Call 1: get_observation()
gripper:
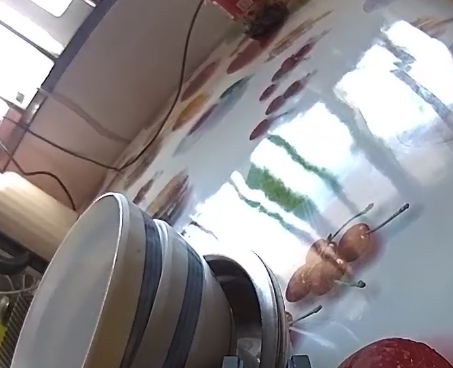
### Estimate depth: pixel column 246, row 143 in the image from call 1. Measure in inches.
Approx. 13.2 inches.

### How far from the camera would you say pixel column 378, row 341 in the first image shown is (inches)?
Approx. 5.1 inches.

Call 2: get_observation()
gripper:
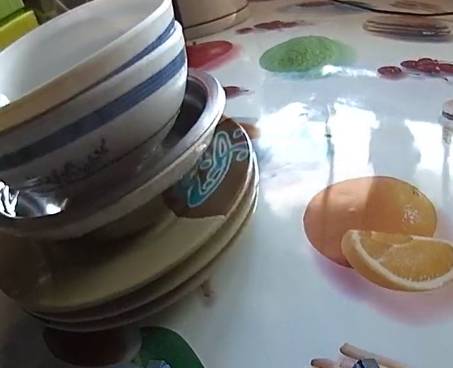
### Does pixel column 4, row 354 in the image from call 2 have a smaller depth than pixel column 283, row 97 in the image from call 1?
Yes.

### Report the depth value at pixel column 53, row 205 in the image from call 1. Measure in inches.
Approx. 27.7 inches.

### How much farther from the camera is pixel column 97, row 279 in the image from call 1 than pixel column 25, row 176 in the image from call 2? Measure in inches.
0.9 inches.

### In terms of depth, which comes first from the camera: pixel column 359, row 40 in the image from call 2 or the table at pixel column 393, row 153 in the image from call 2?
The table at pixel column 393, row 153 in the image from call 2.

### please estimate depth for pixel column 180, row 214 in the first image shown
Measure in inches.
Approx. 14.1 inches.

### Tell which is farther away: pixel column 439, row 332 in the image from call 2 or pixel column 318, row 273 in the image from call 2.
Pixel column 318, row 273 in the image from call 2.

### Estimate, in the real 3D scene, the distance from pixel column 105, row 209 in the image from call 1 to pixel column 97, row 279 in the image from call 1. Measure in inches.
Approx. 1.3 inches.

